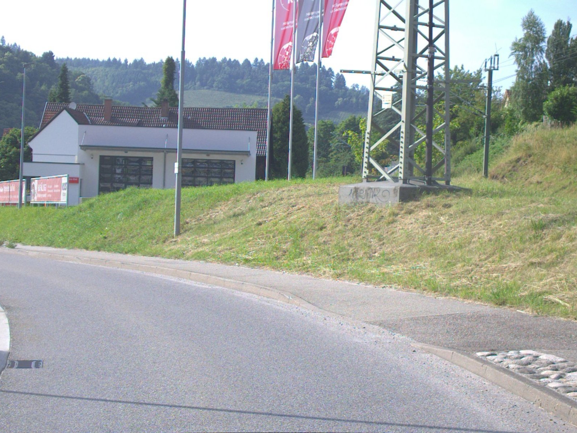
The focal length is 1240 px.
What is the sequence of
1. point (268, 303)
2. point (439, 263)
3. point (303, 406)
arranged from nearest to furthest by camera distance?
point (303, 406), point (268, 303), point (439, 263)

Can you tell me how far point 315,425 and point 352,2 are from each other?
1177 inches

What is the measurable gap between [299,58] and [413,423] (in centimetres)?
3368

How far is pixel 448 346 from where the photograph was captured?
38.3 ft

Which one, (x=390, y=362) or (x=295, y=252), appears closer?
(x=390, y=362)

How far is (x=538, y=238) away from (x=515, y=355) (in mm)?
8241

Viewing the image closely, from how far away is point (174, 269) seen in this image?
24234mm

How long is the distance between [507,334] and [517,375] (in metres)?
2.99

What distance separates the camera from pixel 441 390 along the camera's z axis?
9417mm

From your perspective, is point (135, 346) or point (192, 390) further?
point (135, 346)

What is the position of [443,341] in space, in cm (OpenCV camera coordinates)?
(154, 123, 1228)

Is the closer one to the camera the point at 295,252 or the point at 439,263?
the point at 439,263

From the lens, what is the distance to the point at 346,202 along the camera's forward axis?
2560cm

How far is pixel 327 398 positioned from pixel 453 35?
17.4m

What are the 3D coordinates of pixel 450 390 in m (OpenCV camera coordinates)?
(1.23, 1.32, 9.41)

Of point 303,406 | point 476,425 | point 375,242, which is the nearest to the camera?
point 476,425

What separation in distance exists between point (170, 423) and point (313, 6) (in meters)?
31.3

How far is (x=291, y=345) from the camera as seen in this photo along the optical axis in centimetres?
1214

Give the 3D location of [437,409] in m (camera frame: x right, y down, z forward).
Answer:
(1.04, 1.33, 8.63)

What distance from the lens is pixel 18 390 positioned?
362 inches

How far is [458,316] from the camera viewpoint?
14492mm

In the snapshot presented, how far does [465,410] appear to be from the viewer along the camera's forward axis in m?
8.56

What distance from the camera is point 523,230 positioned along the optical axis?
19.2m
